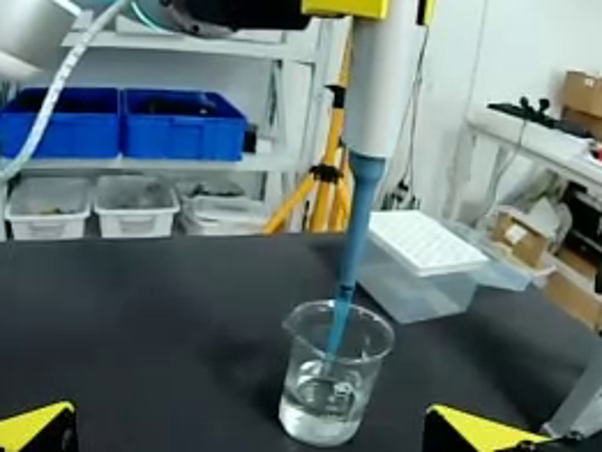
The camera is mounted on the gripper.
the spot at pixel (x=510, y=127) depth (m): 2.2
larger camera distance the spot at pixel (x=217, y=183) or the spot at pixel (x=167, y=287): spot at pixel (x=217, y=183)
the spot at pixel (x=473, y=31) depth value (m): 2.6
